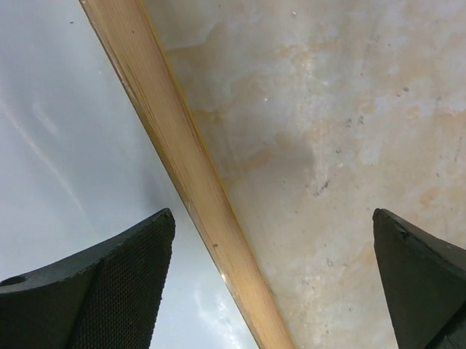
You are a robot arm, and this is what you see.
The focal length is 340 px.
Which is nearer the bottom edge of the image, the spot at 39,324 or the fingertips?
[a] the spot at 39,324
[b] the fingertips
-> a
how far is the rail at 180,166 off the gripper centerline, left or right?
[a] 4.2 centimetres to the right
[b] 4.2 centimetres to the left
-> b
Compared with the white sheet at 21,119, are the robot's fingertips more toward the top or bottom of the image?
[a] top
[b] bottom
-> b
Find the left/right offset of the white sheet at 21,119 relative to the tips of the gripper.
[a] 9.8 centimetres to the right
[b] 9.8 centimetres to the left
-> b
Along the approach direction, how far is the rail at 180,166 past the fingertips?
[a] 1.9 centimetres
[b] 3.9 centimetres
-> a
